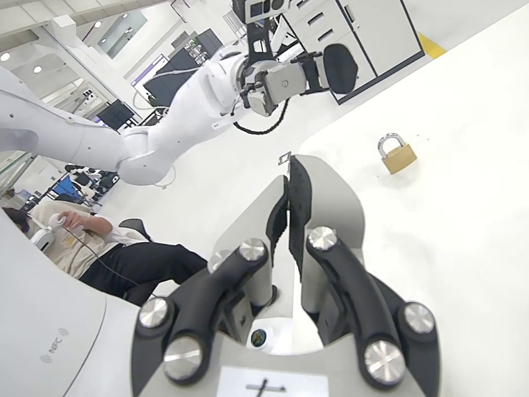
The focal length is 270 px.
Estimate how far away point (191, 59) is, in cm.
479.9
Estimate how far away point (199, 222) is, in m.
2.422
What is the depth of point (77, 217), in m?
1.192
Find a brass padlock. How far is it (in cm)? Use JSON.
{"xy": [400, 156], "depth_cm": 40.0}
